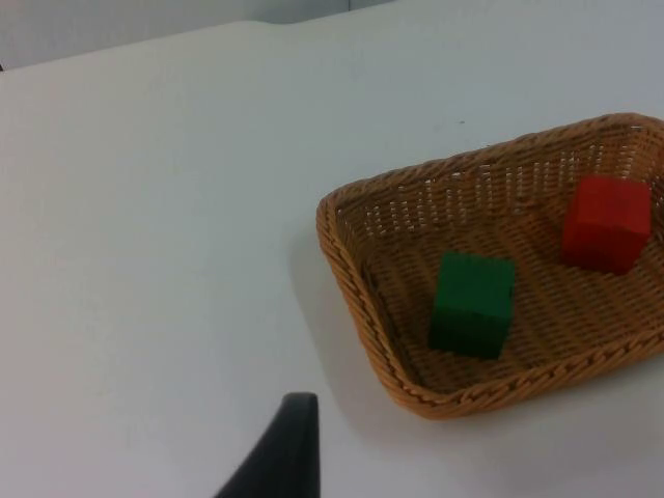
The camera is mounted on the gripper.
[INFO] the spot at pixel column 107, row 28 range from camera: 0.686 m
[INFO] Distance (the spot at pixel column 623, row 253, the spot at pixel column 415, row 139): 0.221 m
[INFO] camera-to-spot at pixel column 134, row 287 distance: 0.491 m
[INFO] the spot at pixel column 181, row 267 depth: 0.504 m
